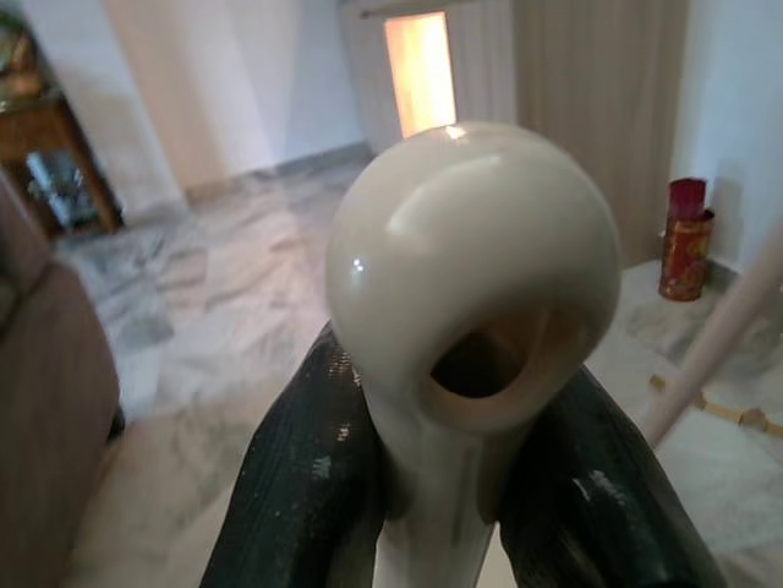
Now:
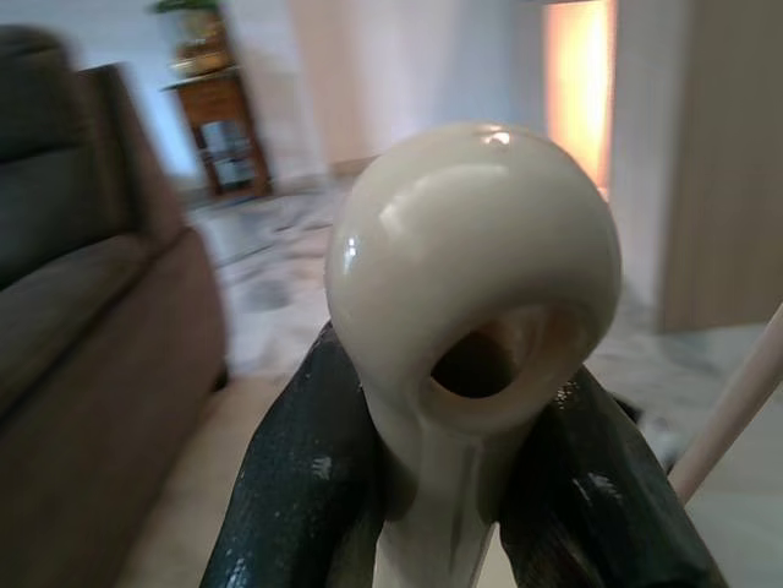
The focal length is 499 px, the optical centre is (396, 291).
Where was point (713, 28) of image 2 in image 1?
[536, 34]
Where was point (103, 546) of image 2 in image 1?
out of view
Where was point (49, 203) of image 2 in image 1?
out of view
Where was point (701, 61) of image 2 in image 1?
[531, 61]
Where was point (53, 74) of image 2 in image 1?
out of view
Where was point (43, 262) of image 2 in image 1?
out of view
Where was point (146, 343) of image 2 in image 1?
[34, 394]
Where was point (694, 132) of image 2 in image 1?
[534, 121]
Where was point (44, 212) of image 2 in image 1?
out of view
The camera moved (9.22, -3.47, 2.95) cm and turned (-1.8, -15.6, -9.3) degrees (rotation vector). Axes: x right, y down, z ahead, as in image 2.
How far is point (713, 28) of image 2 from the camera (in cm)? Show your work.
In image 1: (536, 34)
Lens distortion: small
Without the rotation = (536, 34) rotated by (1.8, 15.6, 9.3) degrees = (753, 18)
Disparity in x = 753 - 713 = 40 px
Pixels from centre = 753 - 396 = 357 px
Depth = (focal length · move right - pixels from centre · move ahead) / disparity = (499 · 9.22 - 357 · 2.95) / 40 = (4600.78 - 1053.15) / 40 = 3547.63 / 40 = 88.7 cm
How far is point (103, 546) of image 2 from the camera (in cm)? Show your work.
In image 1: out of view, so can't triangulate
Estimated depth ≈ 81.1 cm
